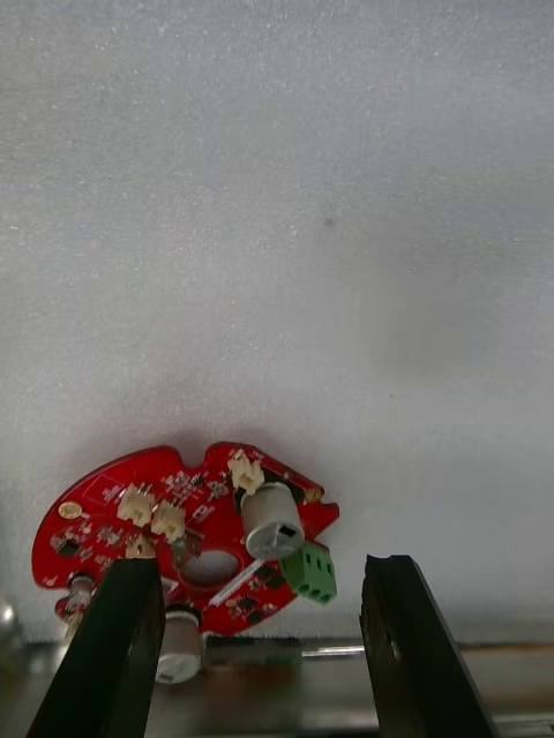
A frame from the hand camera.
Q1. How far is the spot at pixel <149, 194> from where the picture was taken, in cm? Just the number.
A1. 11.2

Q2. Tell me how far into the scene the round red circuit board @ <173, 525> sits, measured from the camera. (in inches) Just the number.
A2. 4.9

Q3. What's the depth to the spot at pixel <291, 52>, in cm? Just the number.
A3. 10.4

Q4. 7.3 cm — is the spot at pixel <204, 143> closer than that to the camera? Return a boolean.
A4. False

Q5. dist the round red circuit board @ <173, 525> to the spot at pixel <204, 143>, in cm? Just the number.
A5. 10.0

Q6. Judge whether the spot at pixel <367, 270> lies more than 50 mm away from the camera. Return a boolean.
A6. True

